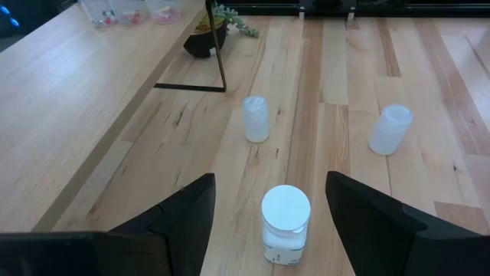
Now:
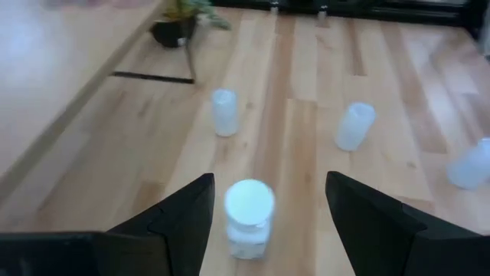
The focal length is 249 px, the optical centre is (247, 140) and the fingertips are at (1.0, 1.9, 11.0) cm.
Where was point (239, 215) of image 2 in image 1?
[274, 220]
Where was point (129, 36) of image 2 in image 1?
[168, 51]
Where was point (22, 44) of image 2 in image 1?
[73, 65]
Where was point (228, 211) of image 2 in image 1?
[264, 216]
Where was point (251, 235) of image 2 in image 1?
[287, 241]
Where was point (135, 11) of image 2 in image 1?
[172, 27]
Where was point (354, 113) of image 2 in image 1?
[388, 115]
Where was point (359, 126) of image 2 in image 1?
[395, 129]
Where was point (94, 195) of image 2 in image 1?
[137, 201]
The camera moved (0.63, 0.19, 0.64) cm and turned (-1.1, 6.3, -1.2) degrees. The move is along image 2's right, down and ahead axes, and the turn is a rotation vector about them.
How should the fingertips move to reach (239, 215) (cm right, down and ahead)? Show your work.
Same point in image 1: (274, 220)
Lens distortion: small
Without the rotation = (274, 220) rotated by (1.1, -6.3, 1.2) degrees = (245, 215)
Shift in x = 245 - 239 = 6 px, too small to triangulate
Depth ≈ 19.0 cm
Right of the camera = (x - centre x) * depth / focal length = (239 - 247) * 19.0 / 249 = -0.6 cm
Down from the camera = (y - centre y) * depth / focal length = (215 - 140) * 19.0 / 249 = 5.7 cm
From the fingertips = (right, down, depth) - fingertips = (-0.6, 5.7, 19.0) - (1.0, 1.9, 11.0) = (-1.6, 3.8, 8.0) cm
Between the fingers? no
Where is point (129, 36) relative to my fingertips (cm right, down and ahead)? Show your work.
Same point in image 1: (168, 51)
Lens distortion: small
Without the rotation = (168, 51) rotated by (1.1, -6.3, 1.2) degrees = (138, 40)
Shift in x = 138 - 129 = 9 px, too small to triangulate
Depth ≈ 23.0 cm
Right of the camera = (x - centre x) * depth / focal length = (129 - 247) * 23.0 / 249 = -10.9 cm
Down from the camera = (y - centre y) * depth / focal length = (36 - 140) * 23.0 / 249 = -9.6 cm
From the fingertips = (right, down, depth) - fingertips = (-10.9, -9.6, 23.0) - (1.0, 1.9, 11.0) = (-11.9, -11.5, 12.0) cm
Between the fingers? no
